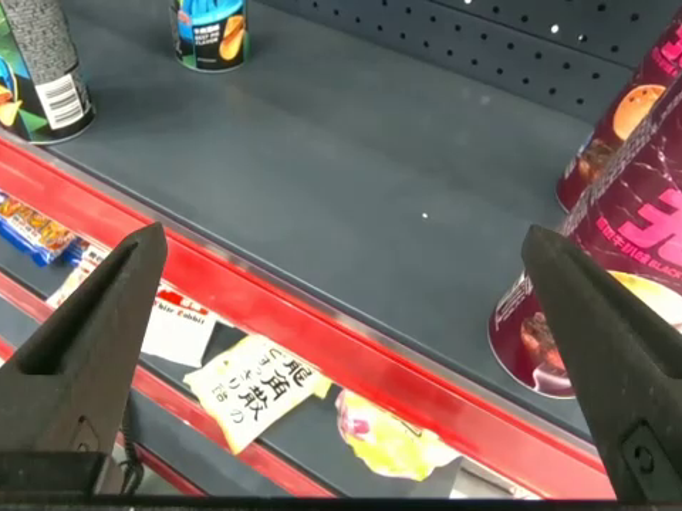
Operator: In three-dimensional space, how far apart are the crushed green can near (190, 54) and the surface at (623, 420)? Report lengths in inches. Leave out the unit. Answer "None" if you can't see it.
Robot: None
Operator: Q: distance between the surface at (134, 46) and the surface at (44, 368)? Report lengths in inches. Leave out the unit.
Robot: 16.5
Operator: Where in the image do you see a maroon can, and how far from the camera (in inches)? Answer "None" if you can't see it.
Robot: (664, 212), 6.4 inches
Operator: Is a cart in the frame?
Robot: No.
